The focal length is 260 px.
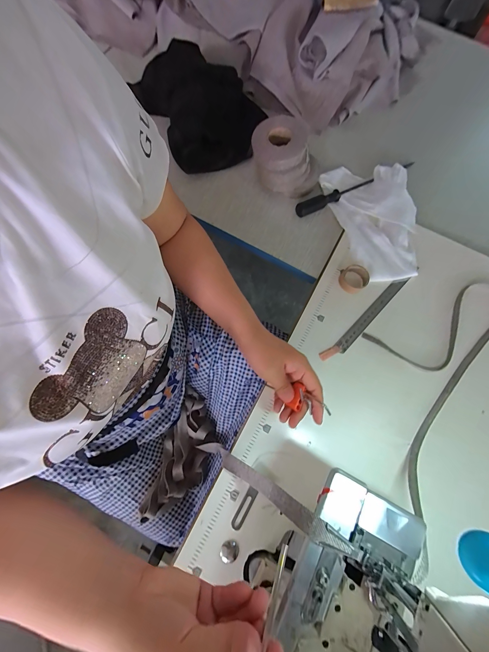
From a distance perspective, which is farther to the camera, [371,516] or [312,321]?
[312,321]

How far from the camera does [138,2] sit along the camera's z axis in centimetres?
53.8

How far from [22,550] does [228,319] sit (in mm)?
303

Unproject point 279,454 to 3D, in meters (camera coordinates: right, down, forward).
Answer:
(0.052, 0.190, 0.382)

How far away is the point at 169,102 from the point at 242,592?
2.297 feet

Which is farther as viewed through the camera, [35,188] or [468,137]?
[468,137]

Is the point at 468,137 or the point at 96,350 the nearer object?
the point at 96,350

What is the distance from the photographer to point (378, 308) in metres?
0.442

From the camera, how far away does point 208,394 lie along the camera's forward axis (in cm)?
55.6

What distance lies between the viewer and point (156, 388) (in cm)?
42.5

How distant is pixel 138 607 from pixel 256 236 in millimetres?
483

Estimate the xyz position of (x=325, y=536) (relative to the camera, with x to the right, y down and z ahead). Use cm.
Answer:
(7.8, 20.4, 25.1)

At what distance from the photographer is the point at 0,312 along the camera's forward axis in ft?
0.595

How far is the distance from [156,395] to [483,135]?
1226 millimetres

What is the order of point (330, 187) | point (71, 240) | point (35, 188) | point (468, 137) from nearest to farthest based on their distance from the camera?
point (35, 188), point (71, 240), point (330, 187), point (468, 137)

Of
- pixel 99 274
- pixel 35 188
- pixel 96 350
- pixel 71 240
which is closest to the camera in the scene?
pixel 35 188

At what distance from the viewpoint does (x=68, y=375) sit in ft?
0.737

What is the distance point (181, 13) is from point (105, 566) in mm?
903

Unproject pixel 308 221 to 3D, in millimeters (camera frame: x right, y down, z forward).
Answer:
(120, -197, 487)

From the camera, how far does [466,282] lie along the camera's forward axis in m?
0.450

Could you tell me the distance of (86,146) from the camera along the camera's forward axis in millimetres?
184

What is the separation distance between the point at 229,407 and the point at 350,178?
20.67 inches

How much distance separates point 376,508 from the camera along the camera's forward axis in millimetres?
267
